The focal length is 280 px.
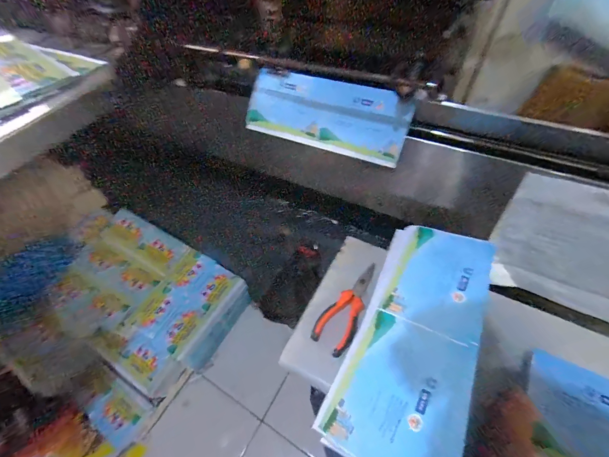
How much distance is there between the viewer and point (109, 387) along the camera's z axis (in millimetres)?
965

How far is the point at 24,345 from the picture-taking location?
948mm

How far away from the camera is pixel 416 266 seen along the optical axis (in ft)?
1.311

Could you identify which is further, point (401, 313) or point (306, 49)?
point (306, 49)

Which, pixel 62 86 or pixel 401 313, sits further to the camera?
pixel 62 86

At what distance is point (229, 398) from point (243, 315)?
0.907 feet

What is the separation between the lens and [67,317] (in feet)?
3.219

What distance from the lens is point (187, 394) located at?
3.215 feet

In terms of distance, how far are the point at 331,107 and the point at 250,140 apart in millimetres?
263

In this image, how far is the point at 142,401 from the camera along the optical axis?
957 millimetres

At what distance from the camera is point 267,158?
2.352ft

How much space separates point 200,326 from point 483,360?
2.835 feet

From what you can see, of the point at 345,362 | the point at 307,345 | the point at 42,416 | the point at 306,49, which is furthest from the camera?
the point at 42,416

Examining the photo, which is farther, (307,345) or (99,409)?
(99,409)

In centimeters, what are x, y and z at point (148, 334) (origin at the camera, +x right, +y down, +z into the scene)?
(-53.8, 36.5, 97.8)

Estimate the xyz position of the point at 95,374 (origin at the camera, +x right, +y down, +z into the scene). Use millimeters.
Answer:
(-710, 497, 966)

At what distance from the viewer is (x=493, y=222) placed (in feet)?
1.564

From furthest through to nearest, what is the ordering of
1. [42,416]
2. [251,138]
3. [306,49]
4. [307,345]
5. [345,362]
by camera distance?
[42,416] > [251,138] > [306,49] > [307,345] > [345,362]

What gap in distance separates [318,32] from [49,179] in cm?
119.0

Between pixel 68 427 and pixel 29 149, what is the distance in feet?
3.191

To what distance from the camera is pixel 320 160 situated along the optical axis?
65.2cm

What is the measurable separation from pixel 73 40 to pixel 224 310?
839 millimetres

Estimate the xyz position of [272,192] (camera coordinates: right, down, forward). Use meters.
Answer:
(-0.085, -0.096, 0.749)
